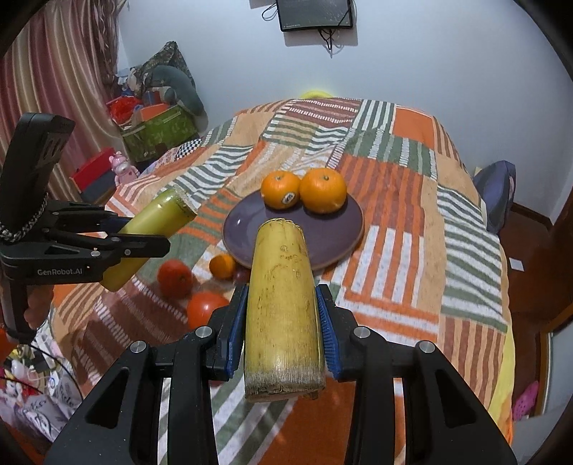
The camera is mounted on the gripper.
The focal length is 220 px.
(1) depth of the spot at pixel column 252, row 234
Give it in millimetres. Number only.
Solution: 303
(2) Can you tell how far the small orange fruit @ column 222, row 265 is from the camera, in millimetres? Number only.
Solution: 250
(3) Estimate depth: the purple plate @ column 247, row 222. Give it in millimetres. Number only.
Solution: 320
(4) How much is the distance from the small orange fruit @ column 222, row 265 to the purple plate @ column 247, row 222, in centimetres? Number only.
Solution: 9.1
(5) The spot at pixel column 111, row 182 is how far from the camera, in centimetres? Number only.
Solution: 83.2
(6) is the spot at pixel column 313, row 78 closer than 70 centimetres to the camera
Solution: No.
